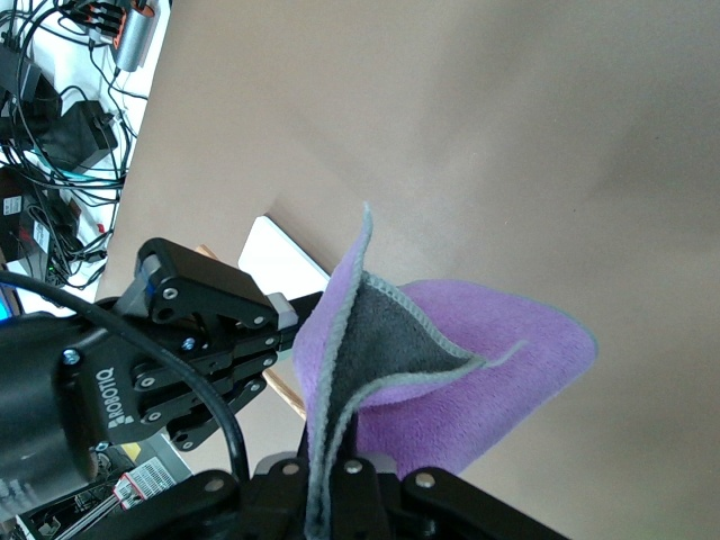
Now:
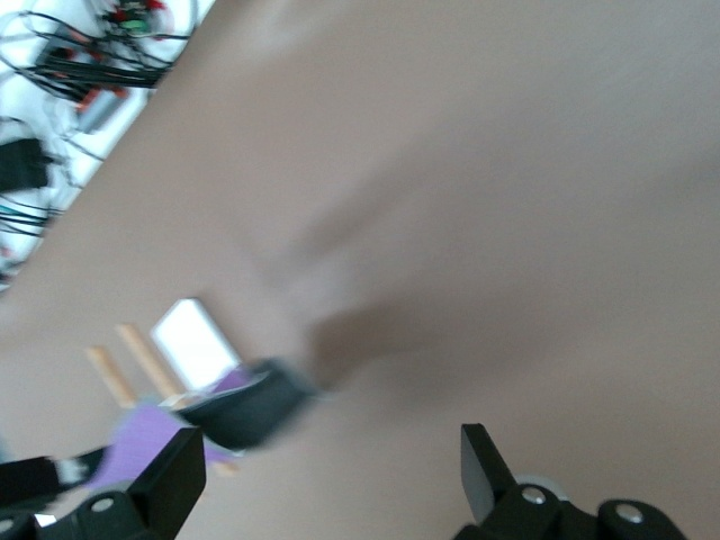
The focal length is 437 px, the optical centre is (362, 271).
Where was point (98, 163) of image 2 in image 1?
[145, 103]
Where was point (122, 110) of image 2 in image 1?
[153, 32]
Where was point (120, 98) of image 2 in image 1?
[148, 17]
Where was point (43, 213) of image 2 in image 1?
[116, 174]
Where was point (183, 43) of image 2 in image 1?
out of view
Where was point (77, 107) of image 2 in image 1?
[115, 42]
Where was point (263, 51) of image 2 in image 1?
out of view
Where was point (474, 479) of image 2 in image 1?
on the gripper
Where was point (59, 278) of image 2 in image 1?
[143, 236]
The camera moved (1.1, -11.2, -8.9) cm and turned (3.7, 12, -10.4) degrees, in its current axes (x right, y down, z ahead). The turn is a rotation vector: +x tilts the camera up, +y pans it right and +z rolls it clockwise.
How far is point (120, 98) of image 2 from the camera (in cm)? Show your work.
Match in image 1: (148, 17)
Lens distortion: small
Corrected for the turn = (148, 17) rotated by (-3.7, -12, 10.4) degrees = (87, -20)
Shift in y = -20 − 98 = -118 px
Pixels from centre = -20 − 271 = -291 px
Depth = (focal length × move down − pixels from centre × move ahead) / shift = (437 × (-11.2) − (-291) × (-8.9)) / (-118) = (-4894.4 − 2589.9) / (-118) = -7484.3 / (-118) = 63.4 cm
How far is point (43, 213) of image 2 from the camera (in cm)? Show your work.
Match in image 1: (116, 174)
Lens distortion: small
Corrected for the turn = (116, 174) rotated by (-3.7, -12, 10.4) degrees = (7, 133)
Shift in y = 133 − 213 = -80 px
Pixels from centre = 133 − 271 = -138 px
Depth = (focal length × move down − pixels from centre × move ahead) / shift = (437 × (-11.2) − (-138) × (-8.9)) / (-80) = (-4894.4 − 1228.2) / (-80) = -6122.6 / (-80) = 76.5 cm
